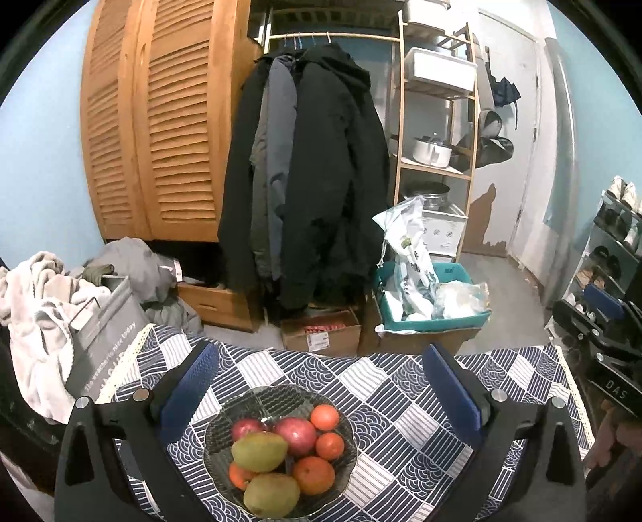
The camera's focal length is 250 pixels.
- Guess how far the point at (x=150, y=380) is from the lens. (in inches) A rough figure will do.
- 16 in
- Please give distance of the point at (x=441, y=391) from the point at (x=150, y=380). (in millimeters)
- 544 mm
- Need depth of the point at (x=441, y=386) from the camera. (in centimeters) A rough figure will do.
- 9 cm
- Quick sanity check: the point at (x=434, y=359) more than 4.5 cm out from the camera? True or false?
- true
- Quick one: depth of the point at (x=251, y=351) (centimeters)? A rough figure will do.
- 48 cm
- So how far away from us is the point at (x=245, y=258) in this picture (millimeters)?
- 689 mm
